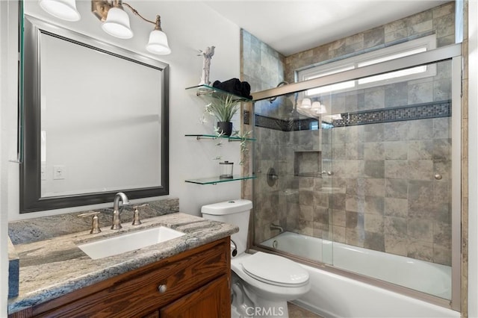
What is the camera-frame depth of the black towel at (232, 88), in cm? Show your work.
Edges: (212, 82), (252, 96)
True size across the view ≈ 33.9 cm
Size in the image = √((252 - 212)² + (96 - 82)²) = 42 px
Focal length ≈ 240 px
Distance = focal length · true size / size in the image = 240 · 33.9 / 42 = 193.7 cm
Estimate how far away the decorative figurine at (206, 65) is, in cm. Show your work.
Edges: (207, 46), (202, 85)
True size across the view ≈ 28.7 cm
Size in the image = √((207 - 202)² + (85 - 46)²) = 39 px
Distance = focal length · true size / size in the image = 240 · 28.7 / 39 = 176.6 cm
